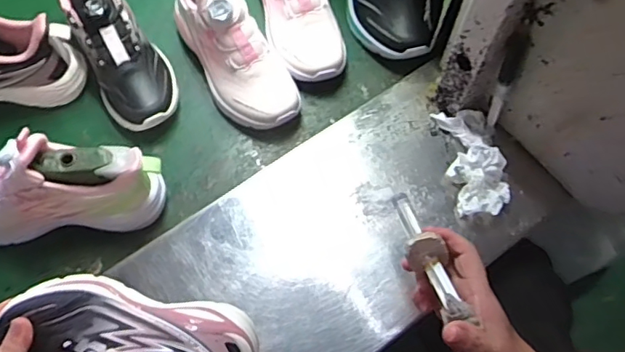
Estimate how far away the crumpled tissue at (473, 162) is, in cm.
60.9
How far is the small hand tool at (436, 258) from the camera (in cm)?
46.0
